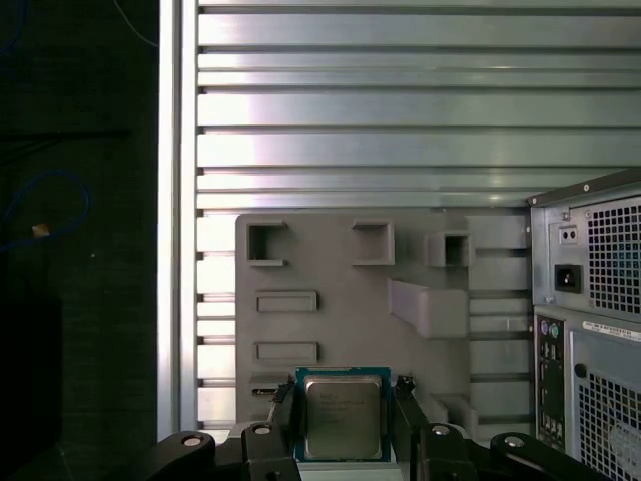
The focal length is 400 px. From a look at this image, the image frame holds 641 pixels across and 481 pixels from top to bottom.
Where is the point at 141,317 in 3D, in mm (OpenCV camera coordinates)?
(-545, 219, 1215)

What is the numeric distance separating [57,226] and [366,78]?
120.3 centimetres

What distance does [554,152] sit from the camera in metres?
0.385

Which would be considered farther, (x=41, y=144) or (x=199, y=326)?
(x=41, y=144)

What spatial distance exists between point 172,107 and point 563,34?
0.390 meters

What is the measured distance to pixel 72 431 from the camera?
1202mm

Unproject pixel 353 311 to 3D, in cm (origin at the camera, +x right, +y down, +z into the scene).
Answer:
(3.2, 6.0, 37.0)

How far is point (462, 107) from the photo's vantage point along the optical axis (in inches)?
15.17

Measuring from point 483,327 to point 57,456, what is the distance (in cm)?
138.0

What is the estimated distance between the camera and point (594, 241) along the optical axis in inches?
12.16

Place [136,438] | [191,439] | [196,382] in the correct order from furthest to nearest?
[136,438] → [196,382] → [191,439]

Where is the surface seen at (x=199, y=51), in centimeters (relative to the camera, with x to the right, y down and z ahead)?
(-11.7, -19.1, 38.6)

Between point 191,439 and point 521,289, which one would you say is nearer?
point 191,439

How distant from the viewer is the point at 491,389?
0.378 m

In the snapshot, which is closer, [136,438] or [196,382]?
[196,382]

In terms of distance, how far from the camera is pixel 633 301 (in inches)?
10.55

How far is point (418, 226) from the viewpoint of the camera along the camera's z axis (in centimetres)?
37.4

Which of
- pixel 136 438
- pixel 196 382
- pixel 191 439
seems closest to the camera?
pixel 191 439

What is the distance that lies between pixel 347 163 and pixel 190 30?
201mm

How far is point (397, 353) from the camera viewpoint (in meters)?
0.369

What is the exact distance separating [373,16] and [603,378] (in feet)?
1.213

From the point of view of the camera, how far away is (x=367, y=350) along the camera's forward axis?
36.9cm

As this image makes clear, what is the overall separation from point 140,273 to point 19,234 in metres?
0.398
